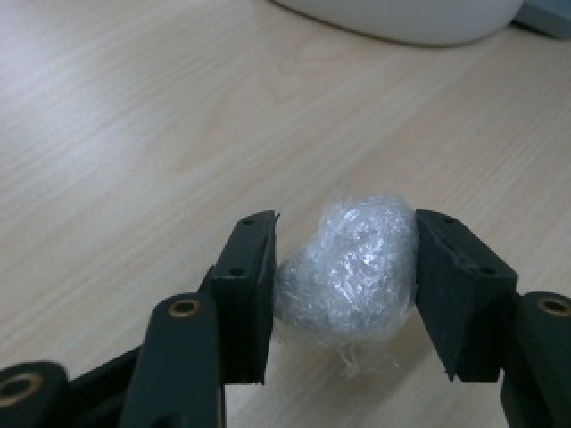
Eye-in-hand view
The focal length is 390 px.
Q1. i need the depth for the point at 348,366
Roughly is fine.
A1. 12 cm

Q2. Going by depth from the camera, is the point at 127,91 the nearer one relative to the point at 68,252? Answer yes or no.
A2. no

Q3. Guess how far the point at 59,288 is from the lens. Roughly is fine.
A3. 15 cm

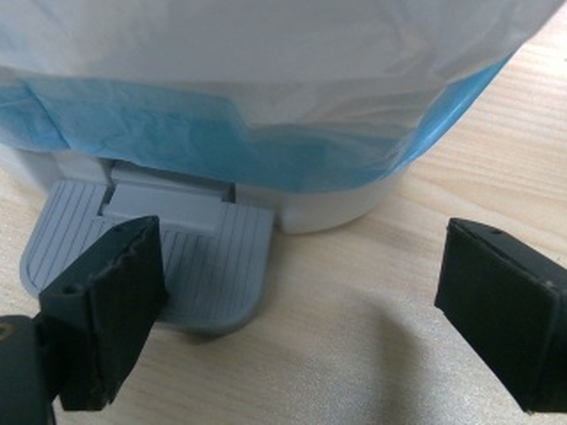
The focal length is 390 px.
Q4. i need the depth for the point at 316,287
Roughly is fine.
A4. 12 cm

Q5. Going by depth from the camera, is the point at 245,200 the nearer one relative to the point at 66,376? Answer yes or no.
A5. no

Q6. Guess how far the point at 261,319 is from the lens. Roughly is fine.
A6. 11 cm

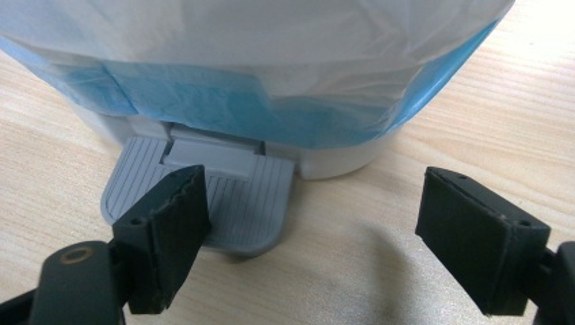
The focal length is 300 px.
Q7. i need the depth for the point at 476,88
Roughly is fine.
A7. 17 cm

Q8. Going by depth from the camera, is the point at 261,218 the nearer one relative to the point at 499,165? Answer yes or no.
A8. yes

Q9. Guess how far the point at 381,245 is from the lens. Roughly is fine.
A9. 12 cm

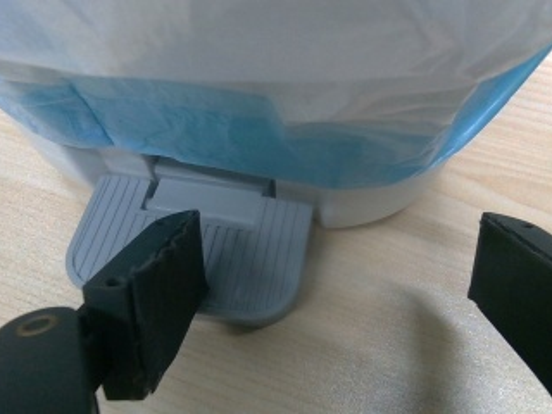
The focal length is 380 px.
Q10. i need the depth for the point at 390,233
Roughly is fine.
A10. 13 cm

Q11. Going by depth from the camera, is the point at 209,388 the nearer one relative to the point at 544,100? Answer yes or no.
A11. yes

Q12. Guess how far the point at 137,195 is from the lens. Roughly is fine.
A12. 10 cm

